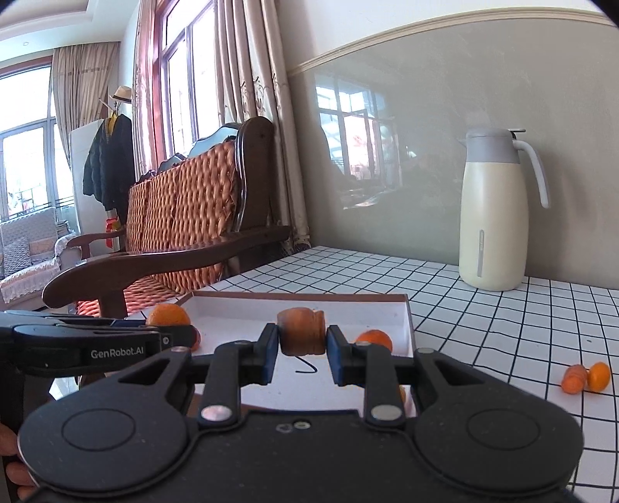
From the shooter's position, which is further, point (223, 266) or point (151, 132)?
point (151, 132)

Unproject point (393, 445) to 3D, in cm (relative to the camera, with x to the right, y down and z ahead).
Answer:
(1.8, 3.6, 4.7)

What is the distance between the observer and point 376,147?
66.8 cm

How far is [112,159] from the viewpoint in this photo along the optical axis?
6.208 ft

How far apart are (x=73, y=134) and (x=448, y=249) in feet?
11.73

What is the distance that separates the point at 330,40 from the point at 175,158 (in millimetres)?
935

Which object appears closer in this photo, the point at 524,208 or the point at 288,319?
the point at 288,319

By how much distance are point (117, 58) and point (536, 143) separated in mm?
4478

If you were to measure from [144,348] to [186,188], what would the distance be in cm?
103.9

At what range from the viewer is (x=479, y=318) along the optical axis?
0.35m

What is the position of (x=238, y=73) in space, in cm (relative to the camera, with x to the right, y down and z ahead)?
(-22.5, -65.4, 82.0)

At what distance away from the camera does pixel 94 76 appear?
239.2 cm

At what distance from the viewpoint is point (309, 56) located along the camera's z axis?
72.7 cm

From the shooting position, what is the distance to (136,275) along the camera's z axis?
1.768 feet

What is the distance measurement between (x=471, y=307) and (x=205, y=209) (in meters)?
0.81

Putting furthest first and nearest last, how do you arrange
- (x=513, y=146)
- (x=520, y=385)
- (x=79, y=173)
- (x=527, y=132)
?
(x=79, y=173) → (x=527, y=132) → (x=513, y=146) → (x=520, y=385)

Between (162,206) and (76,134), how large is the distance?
92.72 inches

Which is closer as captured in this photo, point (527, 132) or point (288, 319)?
point (288, 319)

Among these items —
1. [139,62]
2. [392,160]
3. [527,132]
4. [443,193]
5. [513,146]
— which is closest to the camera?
[513,146]

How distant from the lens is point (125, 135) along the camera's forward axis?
191.2 cm

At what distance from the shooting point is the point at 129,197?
6.051ft

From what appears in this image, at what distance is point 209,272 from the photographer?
0.86 m

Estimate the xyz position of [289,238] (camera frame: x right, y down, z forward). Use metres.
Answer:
(-0.046, -0.077, 0.895)
